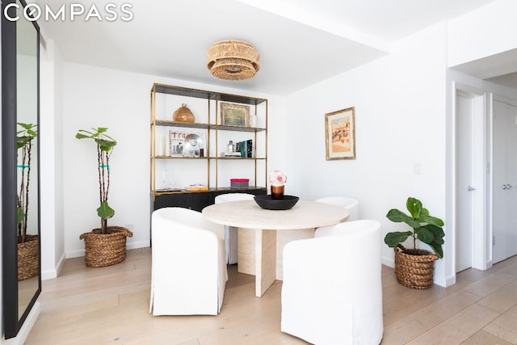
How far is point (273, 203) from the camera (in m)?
2.330
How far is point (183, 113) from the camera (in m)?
3.668
